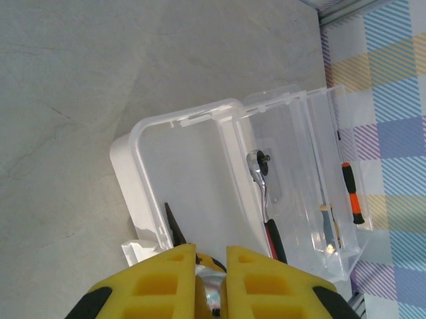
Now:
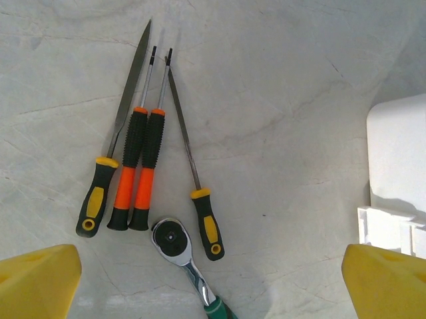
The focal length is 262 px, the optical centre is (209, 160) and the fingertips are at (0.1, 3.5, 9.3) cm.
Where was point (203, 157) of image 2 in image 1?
out of view
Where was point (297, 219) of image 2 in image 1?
[49, 284]
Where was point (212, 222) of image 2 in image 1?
out of view
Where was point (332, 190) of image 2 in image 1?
[89, 237]
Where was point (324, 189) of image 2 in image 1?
[77, 239]
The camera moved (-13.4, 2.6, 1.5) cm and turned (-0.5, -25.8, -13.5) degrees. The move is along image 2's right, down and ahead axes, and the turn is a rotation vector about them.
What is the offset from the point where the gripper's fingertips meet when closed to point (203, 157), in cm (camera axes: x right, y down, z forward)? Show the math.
In image 1: out of view, so can't triangulate
Estimated depth ≈ 22.5 cm
Right of the camera = (x − centre x) × depth ÷ focal length = (203 − 209) × 22.5 ÷ 262 = -0.5 cm
Down from the camera = (y − centre y) × depth ÷ focal length = (157 − 160) × 22.5 ÷ 262 = -0.3 cm
Offset = (right, down, depth) − fingertips = (-0.5, -0.3, 22.5) − (0.1, 3.5, 9.3) = (-0.6, -3.8, 13.2) cm
If I closed now, would that point be between the fingertips? no
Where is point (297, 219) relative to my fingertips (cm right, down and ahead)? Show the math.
In image 1: (49, 284)
Lens distortion: small
With the camera's turn undone = (49, 284) rotated by (0.5, 25.8, 13.5) degrees = (163, 240)
Disparity in x = 163 − 297 = -134 px
Pixels from centre = 163 − 209 = -46 px
Depth = (focal length × move right − pixels from centre × move ahead) ÷ disparity = (262 × (-13.4) − (-46) × 1.5) ÷ (-134) = (-3510.8 − (-69)) ÷ (-134) = -3441.8 ÷ (-134) = 25.7 cm
Right of the camera = (x − centre x) × depth ÷ focal length = (297 − 209) × 25.7 ÷ 262 = 8.6 cm
Down from the camera = (y − centre y) × depth ÷ focal length = (219 − 160) × 25.7 ÷ 262 = 5.8 cm
Offset = (right, down, depth) − fingertips = (8.6, 5.8, 25.7) − (0.1, 3.5, 9.3) = (8.5, 2.3, 16.4) cm
If I closed now, would that point be between the fingertips? no
